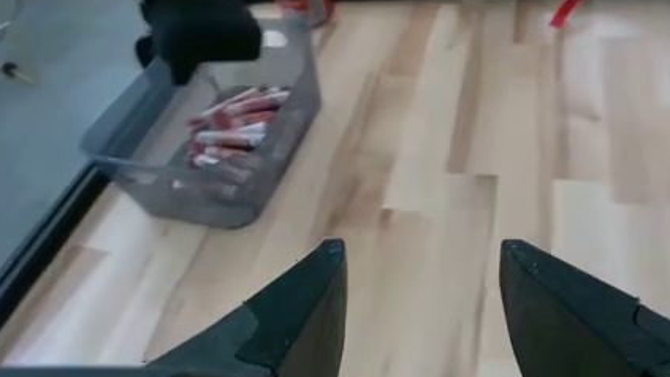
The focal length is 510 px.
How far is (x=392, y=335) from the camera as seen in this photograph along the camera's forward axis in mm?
344

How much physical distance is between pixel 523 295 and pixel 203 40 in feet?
0.840

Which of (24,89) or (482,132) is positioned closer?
(482,132)

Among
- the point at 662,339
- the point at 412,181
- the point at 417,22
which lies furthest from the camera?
the point at 417,22

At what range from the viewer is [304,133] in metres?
0.496

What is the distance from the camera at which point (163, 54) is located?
296 millimetres

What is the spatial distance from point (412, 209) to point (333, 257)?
1.049ft

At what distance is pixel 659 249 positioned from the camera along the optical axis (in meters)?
0.337

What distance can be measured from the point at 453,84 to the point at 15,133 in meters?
2.287

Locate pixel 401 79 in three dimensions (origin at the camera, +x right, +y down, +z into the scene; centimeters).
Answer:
(6.9, -11.2, 52.0)

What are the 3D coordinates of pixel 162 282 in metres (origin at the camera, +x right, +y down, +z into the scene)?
(-0.134, 0.074, 0.418)

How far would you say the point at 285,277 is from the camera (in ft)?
0.283

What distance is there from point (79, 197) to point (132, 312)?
5.58 inches

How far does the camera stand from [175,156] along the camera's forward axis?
511mm

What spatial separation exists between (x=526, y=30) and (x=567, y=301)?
52.2 cm

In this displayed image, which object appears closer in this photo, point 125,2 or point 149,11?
point 149,11

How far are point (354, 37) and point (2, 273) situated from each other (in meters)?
0.408

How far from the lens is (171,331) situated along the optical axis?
38.6cm

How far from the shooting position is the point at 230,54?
1.018ft

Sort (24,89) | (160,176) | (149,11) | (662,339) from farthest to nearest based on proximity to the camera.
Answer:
1. (24,89)
2. (160,176)
3. (149,11)
4. (662,339)

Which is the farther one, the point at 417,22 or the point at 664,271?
the point at 417,22

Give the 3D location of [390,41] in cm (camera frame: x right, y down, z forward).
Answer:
(6.3, -16.5, 57.0)

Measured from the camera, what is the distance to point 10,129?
7.512ft
